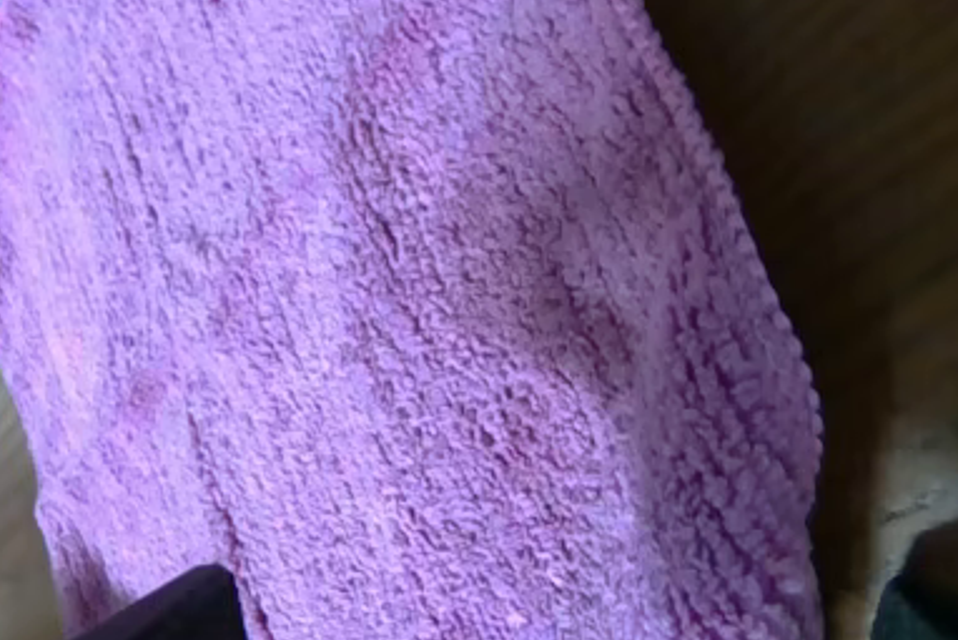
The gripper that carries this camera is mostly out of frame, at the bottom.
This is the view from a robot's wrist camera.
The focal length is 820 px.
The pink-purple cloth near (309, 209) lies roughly 10.5 cm from the fingertips.
